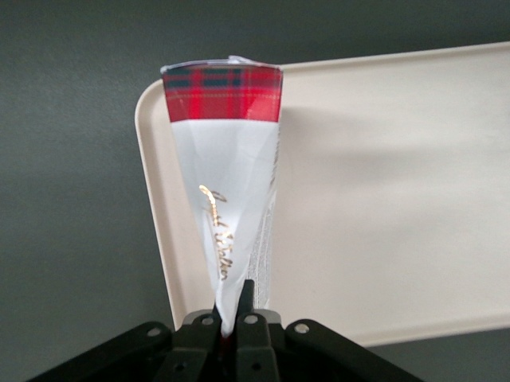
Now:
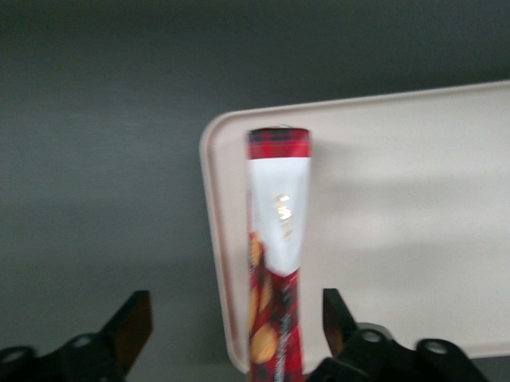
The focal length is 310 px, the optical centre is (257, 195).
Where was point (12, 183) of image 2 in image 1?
out of view
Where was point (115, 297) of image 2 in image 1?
[46, 288]
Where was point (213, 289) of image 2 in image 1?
[157, 277]
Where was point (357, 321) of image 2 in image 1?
[312, 306]
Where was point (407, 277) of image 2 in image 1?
[365, 260]
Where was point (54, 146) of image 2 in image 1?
out of view
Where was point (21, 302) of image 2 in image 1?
out of view
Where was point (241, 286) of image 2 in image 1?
[187, 274]
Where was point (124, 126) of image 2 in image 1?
[43, 93]
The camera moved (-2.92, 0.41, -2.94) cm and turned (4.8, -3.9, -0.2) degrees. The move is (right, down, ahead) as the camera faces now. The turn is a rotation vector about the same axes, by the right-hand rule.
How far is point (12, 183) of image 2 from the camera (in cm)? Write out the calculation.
Match in image 1: out of view, so can't triangulate
Depth ≈ 30.8 cm
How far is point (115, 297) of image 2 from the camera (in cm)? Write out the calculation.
Match in image 1: (46, 288)
Lens distortion: small
Corrected for the turn = (46, 288) rotated by (-4.8, 3.9, 0.2) degrees = (70, 312)
Parallax in x = 70 - 115 = -45 px
Pixels from centre = 70 - 257 = -187 px
Depth = (focal length * move right - pixels from centre * move ahead) / parallax = (310 * (-2.92) - (-187) * (-2.94)) / (-45) = (-905.2 - 549.78) / (-45) = -1454.98 / (-45) = 32.3 cm
